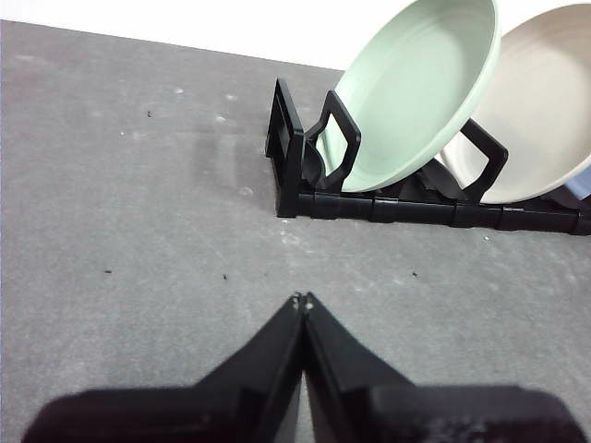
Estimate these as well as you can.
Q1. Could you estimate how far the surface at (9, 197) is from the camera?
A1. 12.0 in

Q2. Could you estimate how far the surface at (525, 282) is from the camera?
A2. 13.5 in

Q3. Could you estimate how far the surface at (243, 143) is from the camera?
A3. 17.7 in

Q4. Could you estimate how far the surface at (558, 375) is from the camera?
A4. 10.5 in

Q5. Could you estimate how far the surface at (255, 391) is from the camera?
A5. 2.6 in

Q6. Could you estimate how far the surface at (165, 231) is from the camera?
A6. 12.2 in

